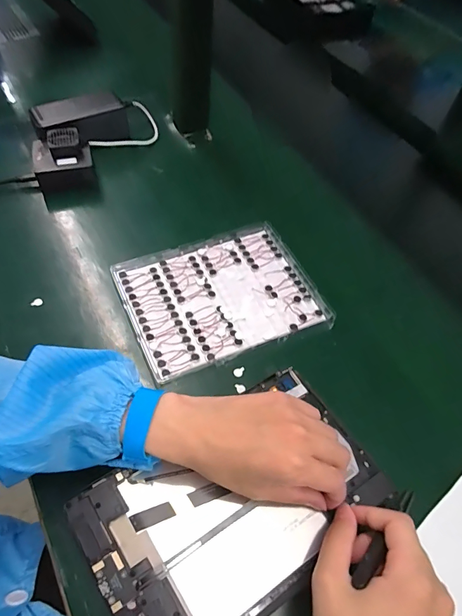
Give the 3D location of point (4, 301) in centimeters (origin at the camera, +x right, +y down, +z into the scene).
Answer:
(-26.4, -0.3, 42.7)

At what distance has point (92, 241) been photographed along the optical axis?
501mm

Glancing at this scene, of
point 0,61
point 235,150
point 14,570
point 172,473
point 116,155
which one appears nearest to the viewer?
point 172,473

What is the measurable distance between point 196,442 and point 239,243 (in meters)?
0.301

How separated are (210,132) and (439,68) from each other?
857mm

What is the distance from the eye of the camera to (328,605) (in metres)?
0.217

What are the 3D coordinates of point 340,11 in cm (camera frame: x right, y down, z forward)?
(22.7, -62.3, 98.3)

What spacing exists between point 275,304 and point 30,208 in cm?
36.6

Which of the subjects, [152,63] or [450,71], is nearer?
[152,63]

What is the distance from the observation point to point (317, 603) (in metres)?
0.220

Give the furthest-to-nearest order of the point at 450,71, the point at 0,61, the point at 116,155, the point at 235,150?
1. the point at 450,71
2. the point at 0,61
3. the point at 235,150
4. the point at 116,155

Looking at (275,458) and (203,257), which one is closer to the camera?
(275,458)

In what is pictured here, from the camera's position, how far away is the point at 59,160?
1.761 feet

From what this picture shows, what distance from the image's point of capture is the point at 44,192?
53.9cm

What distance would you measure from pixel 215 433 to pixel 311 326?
21.0cm

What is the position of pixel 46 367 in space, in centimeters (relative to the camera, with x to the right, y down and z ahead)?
(-14.7, 4.9, 28.3)

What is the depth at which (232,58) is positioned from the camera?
1183 mm

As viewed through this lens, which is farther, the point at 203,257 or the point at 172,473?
the point at 203,257

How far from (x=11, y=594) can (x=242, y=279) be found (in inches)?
16.22

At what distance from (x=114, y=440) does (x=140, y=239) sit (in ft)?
0.956

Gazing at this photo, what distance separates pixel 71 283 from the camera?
0.446 metres

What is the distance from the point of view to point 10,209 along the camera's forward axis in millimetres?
539

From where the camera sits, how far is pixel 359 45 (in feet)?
3.431
